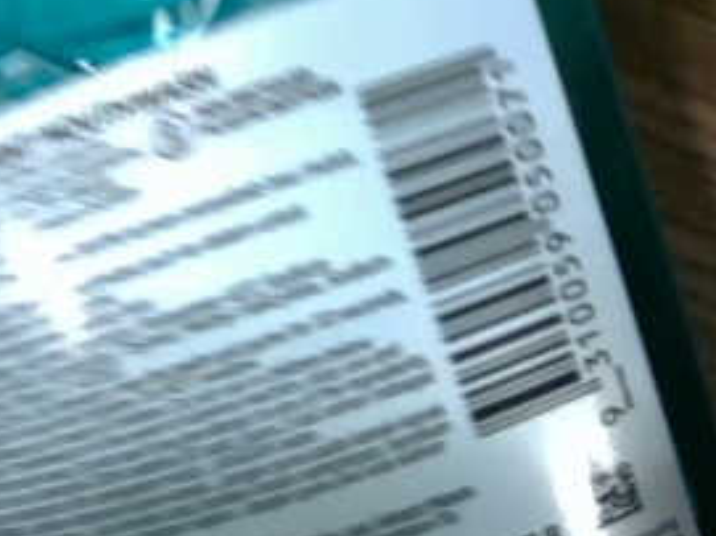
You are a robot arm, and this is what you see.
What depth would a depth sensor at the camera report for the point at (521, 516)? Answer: About 6.0cm.
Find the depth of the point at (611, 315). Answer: About 5.9cm.
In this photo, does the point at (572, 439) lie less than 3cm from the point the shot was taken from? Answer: Nope.
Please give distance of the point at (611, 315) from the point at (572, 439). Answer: About 0.9cm.
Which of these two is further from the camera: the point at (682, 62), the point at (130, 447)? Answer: The point at (682, 62).
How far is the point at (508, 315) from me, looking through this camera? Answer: About 5.8cm.
